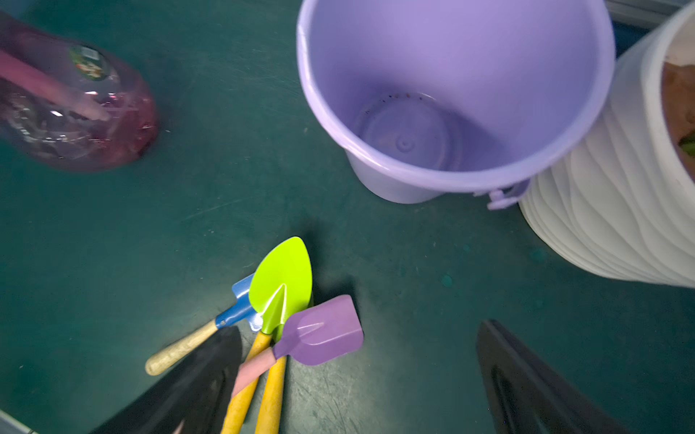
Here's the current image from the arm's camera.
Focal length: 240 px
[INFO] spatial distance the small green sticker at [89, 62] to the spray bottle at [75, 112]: 52 mm
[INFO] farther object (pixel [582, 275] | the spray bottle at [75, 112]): pixel [582, 275]
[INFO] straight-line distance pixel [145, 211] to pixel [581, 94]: 473 mm
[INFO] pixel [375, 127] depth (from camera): 345 mm
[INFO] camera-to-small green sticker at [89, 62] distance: 252 mm
